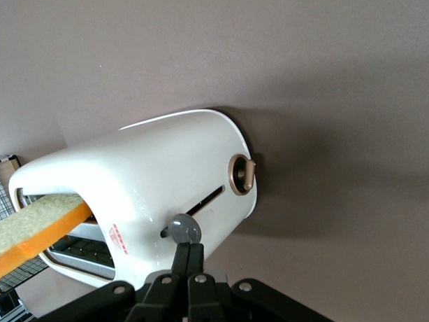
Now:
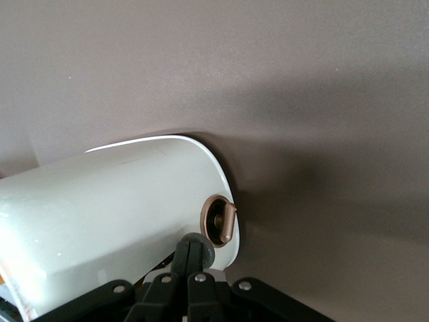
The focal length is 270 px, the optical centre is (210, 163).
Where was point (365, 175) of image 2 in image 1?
[357, 131]
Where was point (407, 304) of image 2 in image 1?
[391, 231]
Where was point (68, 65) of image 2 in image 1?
[99, 55]
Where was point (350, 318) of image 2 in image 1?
[348, 249]
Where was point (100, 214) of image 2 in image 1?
[159, 162]
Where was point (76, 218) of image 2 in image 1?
[144, 164]
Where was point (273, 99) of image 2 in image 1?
[282, 75]
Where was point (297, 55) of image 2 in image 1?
[302, 38]
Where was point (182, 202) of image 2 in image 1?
[214, 158]
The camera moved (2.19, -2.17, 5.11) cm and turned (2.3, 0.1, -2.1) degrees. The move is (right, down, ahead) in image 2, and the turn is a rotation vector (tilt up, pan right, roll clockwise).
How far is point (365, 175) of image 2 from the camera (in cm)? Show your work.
Same point in image 1: (357, 131)
Lens distortion: small
Corrected for the turn = (357, 131) rotated by (-2.3, -0.1, 2.1) degrees = (357, 147)
Shift in y = 147 - 175 = -28 px
Pixels from centre = 147 - 163 = -16 px
Depth = (focal length · move down - pixels from centre · move ahead) / shift = (270 · (-2.17) - (-16) · 5.11) / (-28) = (-585.9 - (-81.76)) / (-28) = -504.14 / (-28) = 18.0 cm
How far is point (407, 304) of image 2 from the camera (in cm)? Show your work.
Same point in image 1: (391, 231)
Lens distortion: small
Corrected for the turn = (391, 231) rotated by (-2.3, -0.1, 2.1) degrees = (390, 249)
Shift in y = 249 - 304 = -55 px
Pixels from centre = 249 - 163 = 86 px
Depth = (focal length · move down - pixels from centre · move ahead) / shift = (270 · (-2.17) - 86 · 5.11) / (-55) = (-585.9 - 439.46) / (-55) = -1025.36 / (-55) = 18.6 cm
